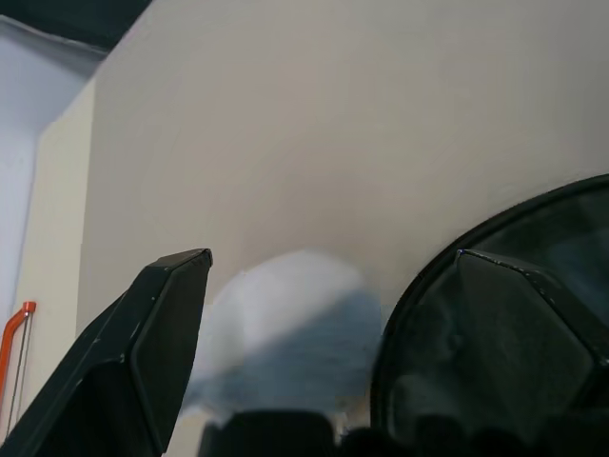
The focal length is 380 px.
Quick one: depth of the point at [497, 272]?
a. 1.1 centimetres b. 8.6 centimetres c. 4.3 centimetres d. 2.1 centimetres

b

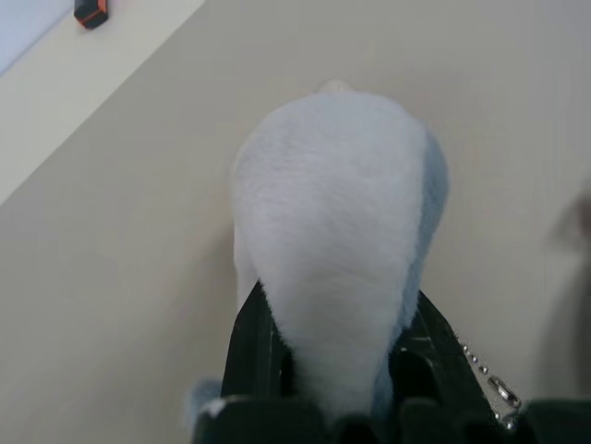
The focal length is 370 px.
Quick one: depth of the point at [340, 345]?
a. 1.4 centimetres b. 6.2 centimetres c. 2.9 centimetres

b

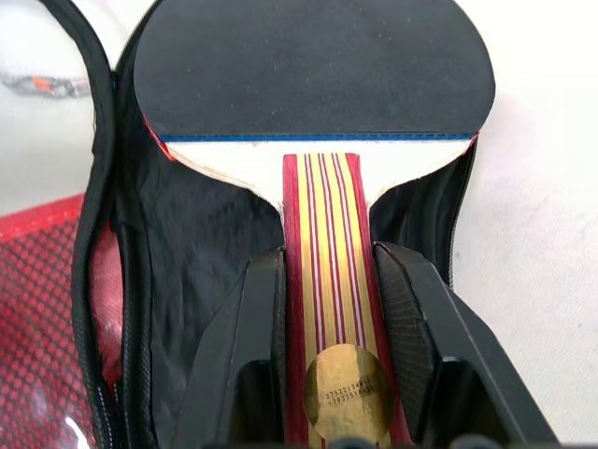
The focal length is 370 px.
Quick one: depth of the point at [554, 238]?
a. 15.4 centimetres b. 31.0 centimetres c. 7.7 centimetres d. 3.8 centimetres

a

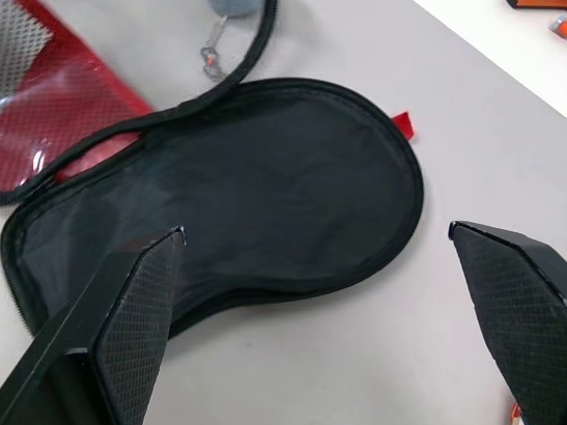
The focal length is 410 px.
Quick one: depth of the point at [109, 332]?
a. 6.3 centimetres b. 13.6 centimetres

a

